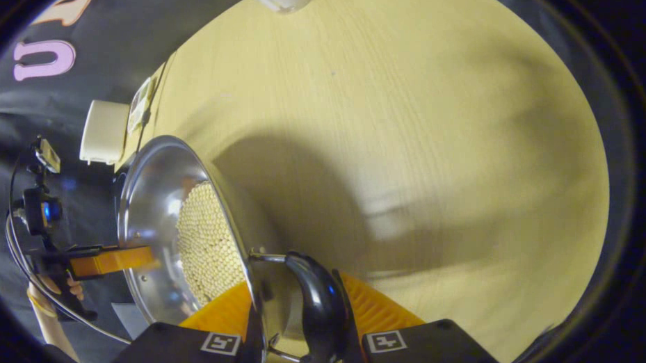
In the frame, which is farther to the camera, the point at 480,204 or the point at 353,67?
the point at 353,67

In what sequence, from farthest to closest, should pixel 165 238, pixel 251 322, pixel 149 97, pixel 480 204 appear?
pixel 149 97 → pixel 165 238 → pixel 480 204 → pixel 251 322

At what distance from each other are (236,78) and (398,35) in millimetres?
184

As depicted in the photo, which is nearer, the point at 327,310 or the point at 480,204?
the point at 327,310

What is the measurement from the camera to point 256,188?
196 millimetres

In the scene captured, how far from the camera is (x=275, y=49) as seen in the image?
19.8cm

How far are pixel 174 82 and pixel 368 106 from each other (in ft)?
1.22

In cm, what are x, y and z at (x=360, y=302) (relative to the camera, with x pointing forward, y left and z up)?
(9.8, -2.1, -7.0)

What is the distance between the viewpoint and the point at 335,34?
0.17 metres

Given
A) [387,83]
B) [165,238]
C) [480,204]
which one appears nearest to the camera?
[480,204]

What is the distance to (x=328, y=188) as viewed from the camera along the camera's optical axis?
0.17 meters

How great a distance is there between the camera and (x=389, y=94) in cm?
14.7

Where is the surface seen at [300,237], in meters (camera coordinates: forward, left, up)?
(0.172, 0.017, -0.051)

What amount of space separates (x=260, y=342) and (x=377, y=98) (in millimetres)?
177

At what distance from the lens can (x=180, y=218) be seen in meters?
0.22

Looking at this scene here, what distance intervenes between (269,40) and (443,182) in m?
0.24

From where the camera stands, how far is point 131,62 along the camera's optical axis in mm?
313

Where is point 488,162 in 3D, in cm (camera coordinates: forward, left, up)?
(11.5, -10.8, 1.4)

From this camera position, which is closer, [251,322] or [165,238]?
[251,322]

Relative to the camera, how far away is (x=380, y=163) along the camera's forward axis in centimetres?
14.9

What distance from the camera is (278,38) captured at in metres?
0.20

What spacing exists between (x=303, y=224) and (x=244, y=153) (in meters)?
0.10

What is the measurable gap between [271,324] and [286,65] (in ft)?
0.78
